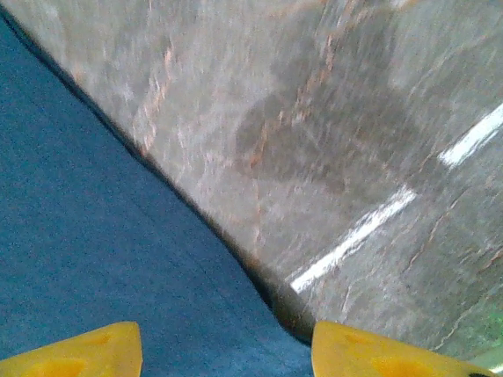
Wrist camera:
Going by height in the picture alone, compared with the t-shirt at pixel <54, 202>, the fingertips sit lower.
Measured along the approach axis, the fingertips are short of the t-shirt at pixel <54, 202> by 3.6 inches.
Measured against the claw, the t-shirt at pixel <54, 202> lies left.
